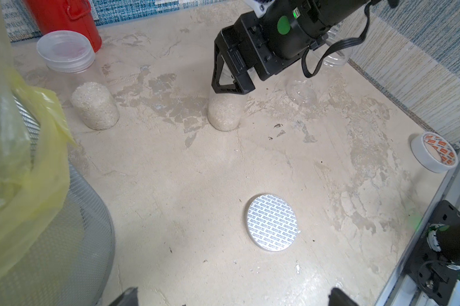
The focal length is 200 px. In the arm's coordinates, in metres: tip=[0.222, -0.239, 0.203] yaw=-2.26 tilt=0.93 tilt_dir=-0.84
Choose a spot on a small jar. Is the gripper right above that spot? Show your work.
Small jar: pixel (76, 61)
Where the gripper would land: (209, 275)
Offset right in the image ≈ -0.194 m
Offset up in the image ≈ 0.240 m
Image right, in the arm's axes = (cos(yaw), sin(yaw)) = (cos(-2.26), sin(-2.26)) = (-0.636, -0.772)
Image up, in the arm's axes = (-sin(yaw), cos(yaw)) = (0.772, -0.636)
Move = offset right * image right + offset up * image up = -0.194 * (-0.636, -0.772) + 0.240 * (0.772, -0.636) = (0.309, -0.003) m
Target = tip + move = (0.222, -0.239) + (0.309, -0.003) = (0.531, -0.242) m
Length of the move = sqrt(0.309^2 + (-0.003)^2) = 0.309 m
Lined up (within 0.02 m)? 0.309 >= 0.02, so no
